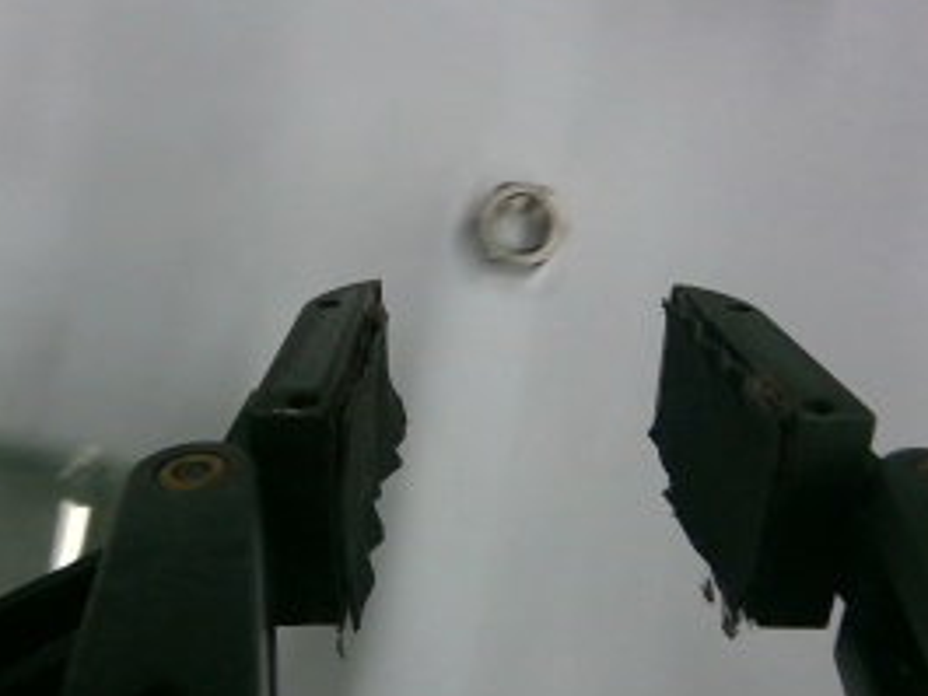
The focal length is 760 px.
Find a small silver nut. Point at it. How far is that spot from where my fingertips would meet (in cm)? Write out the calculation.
Where the fingertips would meet: pixel (524, 365), depth ≈ 11.2 cm
Small silver nut: pixel (520, 222), depth ≈ 19.8 cm
Forward = object depth - fingertip depth = 19.8 - 11.2 = 8.6 cm
Right of the fingertips ≈ 0.7 cm
Down from the fingertips ≈ -3.2 cm
Straight-line distance = √(forward² + right² + down²) = √(8.6² + 0.7² + (-3.2)²) = 9.2 cm
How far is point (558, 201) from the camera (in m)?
0.199
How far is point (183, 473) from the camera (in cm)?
7.2
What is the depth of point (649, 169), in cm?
20.4
